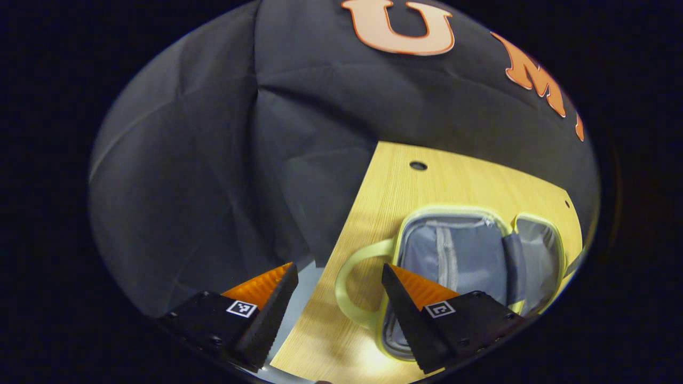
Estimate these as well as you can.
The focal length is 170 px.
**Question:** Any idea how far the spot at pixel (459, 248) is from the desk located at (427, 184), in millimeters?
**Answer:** 235

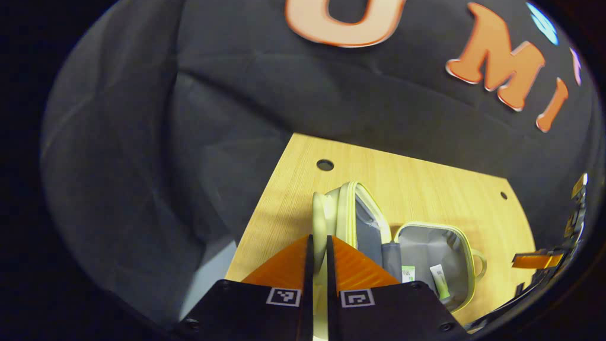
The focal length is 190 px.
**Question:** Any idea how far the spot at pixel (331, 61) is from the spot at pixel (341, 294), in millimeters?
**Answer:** 532

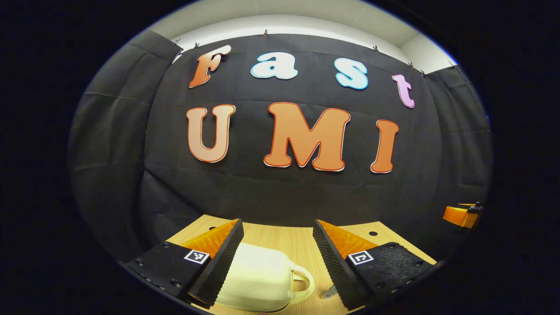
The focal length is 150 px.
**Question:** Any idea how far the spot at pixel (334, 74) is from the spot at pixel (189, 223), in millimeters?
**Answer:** 1372

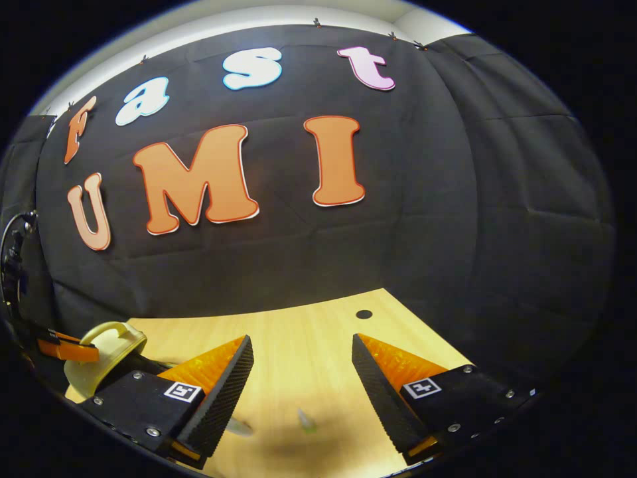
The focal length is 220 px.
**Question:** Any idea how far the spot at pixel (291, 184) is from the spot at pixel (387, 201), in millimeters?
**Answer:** 311

